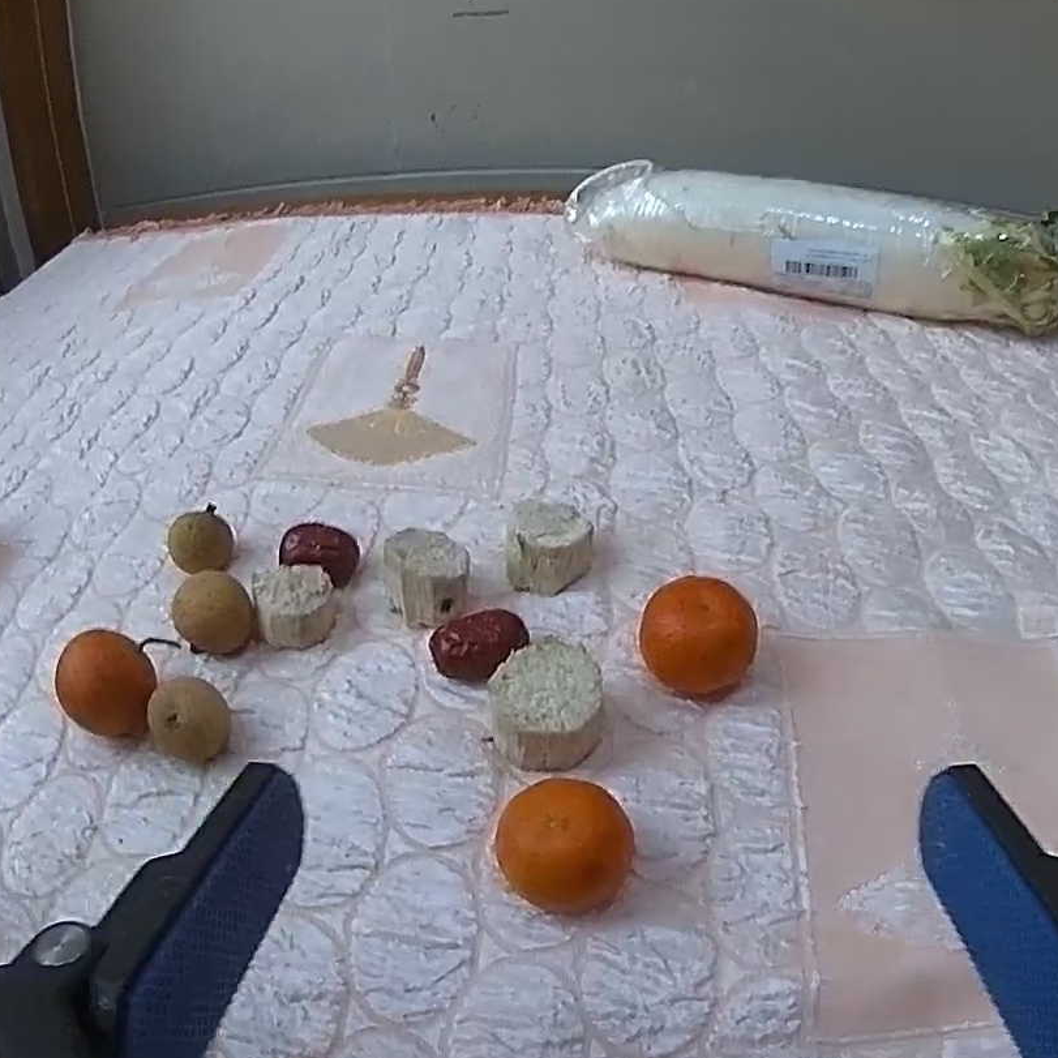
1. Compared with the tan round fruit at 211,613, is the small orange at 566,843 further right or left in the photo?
right
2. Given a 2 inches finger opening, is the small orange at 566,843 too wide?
no
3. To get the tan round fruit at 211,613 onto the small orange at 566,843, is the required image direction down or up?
down
